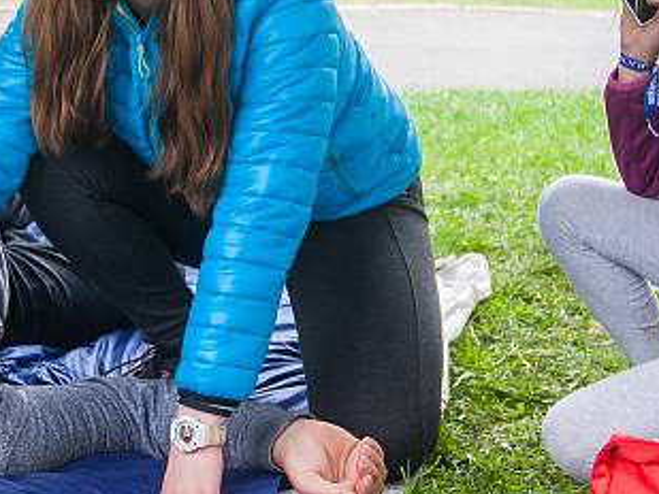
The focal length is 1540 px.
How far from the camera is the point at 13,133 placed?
3.02m

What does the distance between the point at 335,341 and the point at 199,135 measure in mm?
560

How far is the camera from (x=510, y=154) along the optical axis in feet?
22.1

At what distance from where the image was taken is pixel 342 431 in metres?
3.03

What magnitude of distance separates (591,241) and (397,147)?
45 centimetres

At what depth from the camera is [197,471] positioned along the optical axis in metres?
2.70

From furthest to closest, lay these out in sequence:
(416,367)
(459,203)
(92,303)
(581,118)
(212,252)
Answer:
(581,118)
(459,203)
(92,303)
(416,367)
(212,252)

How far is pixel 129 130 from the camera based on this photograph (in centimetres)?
309

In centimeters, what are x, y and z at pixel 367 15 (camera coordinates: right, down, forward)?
(36, -220, 1471)

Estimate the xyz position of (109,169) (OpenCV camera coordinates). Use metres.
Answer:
(-0.46, -0.16, 3.17)

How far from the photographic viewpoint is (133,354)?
3.67 m

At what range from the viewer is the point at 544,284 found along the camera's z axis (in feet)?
15.2

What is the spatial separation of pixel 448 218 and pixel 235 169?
2707 mm

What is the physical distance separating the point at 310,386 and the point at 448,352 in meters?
0.82

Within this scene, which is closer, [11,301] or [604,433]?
[604,433]

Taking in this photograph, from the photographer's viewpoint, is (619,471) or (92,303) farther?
(92,303)

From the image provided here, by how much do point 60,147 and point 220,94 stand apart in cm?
44

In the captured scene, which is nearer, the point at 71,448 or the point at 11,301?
the point at 71,448

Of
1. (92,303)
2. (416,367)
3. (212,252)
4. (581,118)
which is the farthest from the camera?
(581,118)

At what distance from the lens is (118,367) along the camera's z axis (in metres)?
3.62

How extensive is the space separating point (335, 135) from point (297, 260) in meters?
0.29

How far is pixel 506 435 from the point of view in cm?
348

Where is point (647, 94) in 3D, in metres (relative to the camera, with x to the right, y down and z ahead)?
(0.62, -0.30, 3.08)
